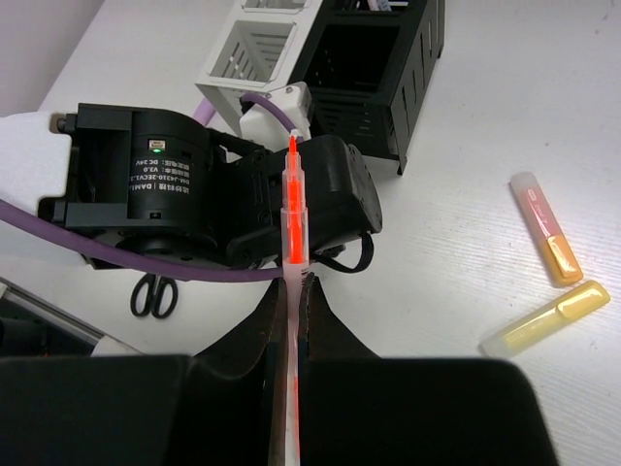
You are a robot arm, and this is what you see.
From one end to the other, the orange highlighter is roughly 0.12 m.
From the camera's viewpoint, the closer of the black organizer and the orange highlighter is the orange highlighter.
